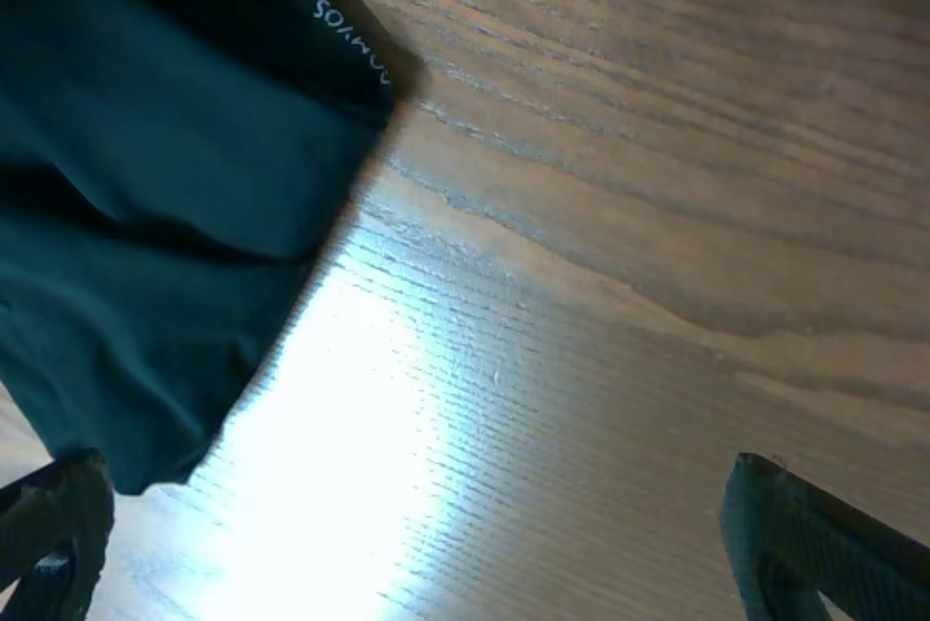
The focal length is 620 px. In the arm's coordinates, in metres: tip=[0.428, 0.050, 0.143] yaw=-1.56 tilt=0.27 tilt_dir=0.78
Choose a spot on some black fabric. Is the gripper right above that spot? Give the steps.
Black fabric: at (104, 98)
Where the gripper would land: (492, 275)
Gap right in the picture ≈ -0.154 m
Gap up in the picture ≈ 0.067 m
Picture right, in the arm's axes = (cos(yaw), sin(yaw)) = (cos(-1.56), sin(-1.56)) = (0.011, -1.000)
Picture up, in the arm's axes = (-sin(yaw), cos(yaw)) = (1.000, 0.011)
Move = gap right · picture right + gap up · picture up = -0.154 · (0.011, -1.000) + 0.067 · (1.000, 0.011) = (0.065, 0.155) m
Goal = tip + move = (0.428, 0.050) + (0.065, 0.155) = (0.493, 0.205) m
Distance to move = √(0.065² + 0.155²) = 0.168 m
Lined up (within 0.02 m)? 0.168 ≥ 0.02, so no
